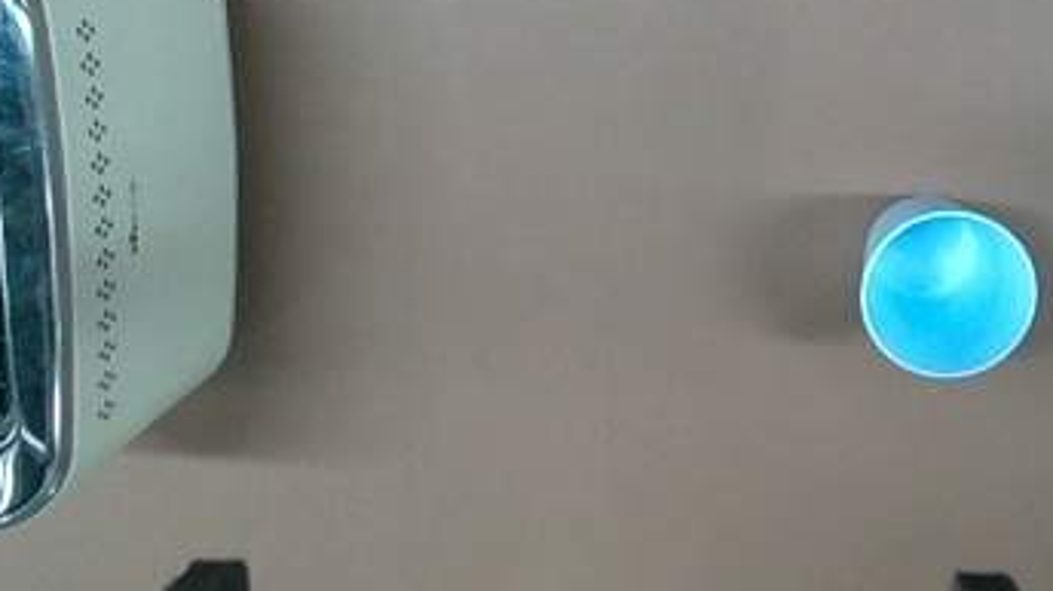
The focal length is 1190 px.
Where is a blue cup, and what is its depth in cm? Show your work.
Location: (950, 295)
Edge pixels: (861, 287), (1036, 287)
Size in the image = 1036 − 861 = 175 px
Real size ≈ 7.9 cm
Distance = focal length × real size / size in the image = 1190 × 7.9 / 175 = 53.7 cm
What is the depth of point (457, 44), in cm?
60.3
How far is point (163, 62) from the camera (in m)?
0.529
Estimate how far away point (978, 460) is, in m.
0.630
